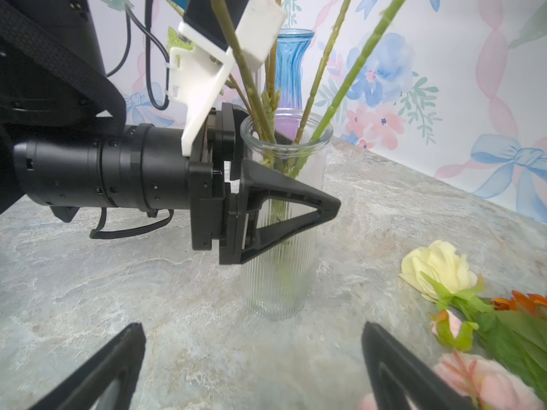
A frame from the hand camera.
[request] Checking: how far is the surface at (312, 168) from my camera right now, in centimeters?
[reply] 16.8 centimeters
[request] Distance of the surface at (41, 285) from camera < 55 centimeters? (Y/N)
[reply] Y
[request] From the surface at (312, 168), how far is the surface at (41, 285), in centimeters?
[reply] 36.8 centimeters
